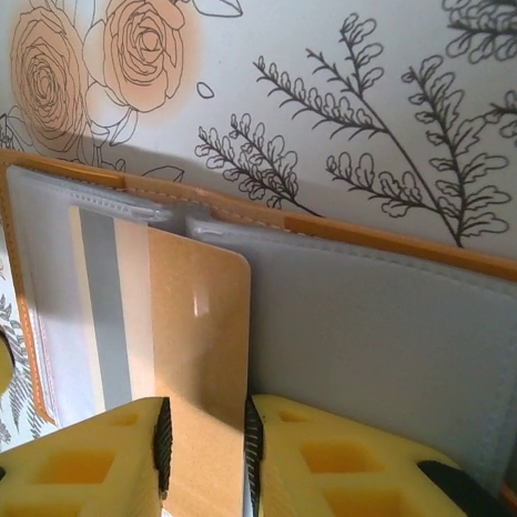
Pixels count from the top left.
<question>Which way must you shift to be aligned with the blue-grey pages seen at x=377, y=328: left or right?</question>
<answer>right</answer>
<question>wrist cam says up or down from the gripper's centerline for the blue-grey pages seen at x=377, y=328?</question>
<answer>up</answer>
